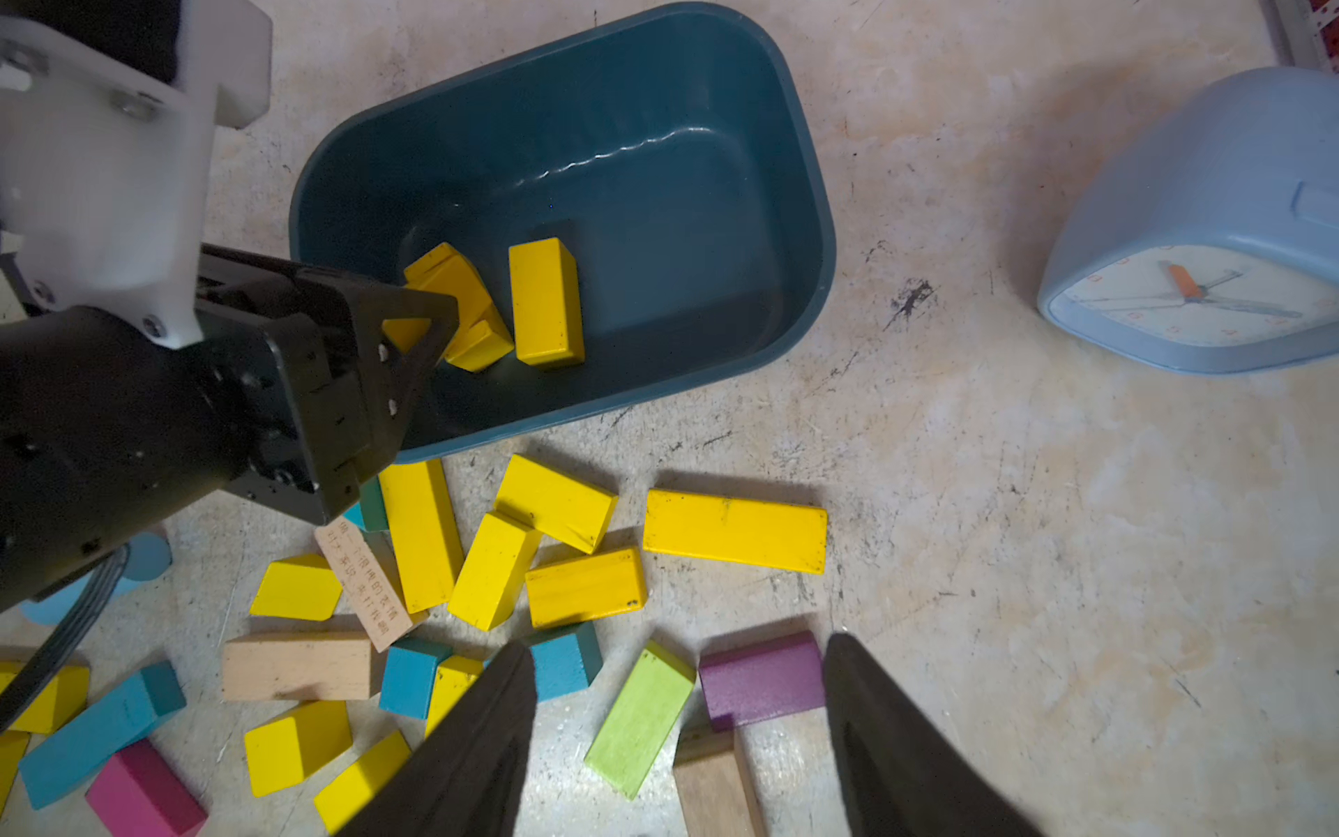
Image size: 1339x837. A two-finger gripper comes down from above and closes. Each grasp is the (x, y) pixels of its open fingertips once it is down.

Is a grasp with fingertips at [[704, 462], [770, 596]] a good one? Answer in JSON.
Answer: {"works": true}

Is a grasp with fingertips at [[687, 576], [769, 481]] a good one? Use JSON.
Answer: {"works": true}

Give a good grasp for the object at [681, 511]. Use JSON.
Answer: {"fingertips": [[729, 581], [737, 475]]}

